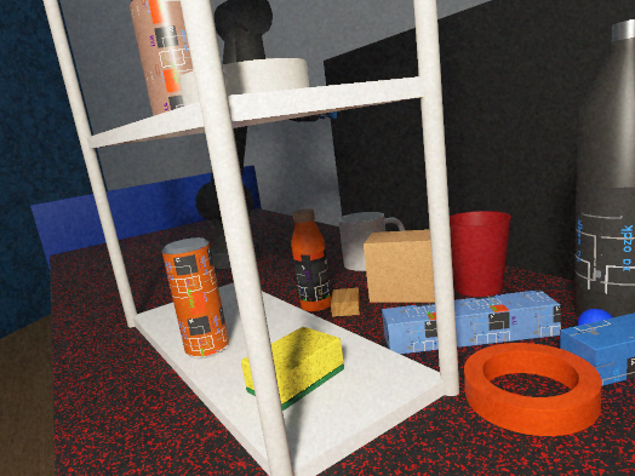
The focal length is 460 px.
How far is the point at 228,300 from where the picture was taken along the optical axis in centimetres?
70.5

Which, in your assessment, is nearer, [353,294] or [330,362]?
[330,362]

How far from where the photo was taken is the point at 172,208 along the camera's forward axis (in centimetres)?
145.0

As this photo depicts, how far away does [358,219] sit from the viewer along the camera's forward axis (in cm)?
86.3

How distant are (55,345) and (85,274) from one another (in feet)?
1.342

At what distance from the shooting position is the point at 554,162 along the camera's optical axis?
3.301ft

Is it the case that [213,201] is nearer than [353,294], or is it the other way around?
[353,294]

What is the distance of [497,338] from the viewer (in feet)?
1.670

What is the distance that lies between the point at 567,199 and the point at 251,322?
0.918 m

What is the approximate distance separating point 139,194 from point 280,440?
1224 millimetres

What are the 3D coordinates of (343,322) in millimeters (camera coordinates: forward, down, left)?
(612, 113, -34)

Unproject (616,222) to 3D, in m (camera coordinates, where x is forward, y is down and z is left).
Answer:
(0.481, -0.016, -0.304)

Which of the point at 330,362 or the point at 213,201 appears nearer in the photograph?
the point at 330,362

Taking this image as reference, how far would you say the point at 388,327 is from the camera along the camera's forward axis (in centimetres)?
50.5

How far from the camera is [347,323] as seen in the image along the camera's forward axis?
1.990ft

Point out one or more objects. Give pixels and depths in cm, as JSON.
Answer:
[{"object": "sponge", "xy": [301, 363], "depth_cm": 42.3}, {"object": "mug", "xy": [359, 234], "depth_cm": 79.1}, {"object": "bottle", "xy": [310, 262], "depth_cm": 64.4}]

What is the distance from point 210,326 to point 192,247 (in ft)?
0.307

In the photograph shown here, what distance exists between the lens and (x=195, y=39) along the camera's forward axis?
254mm
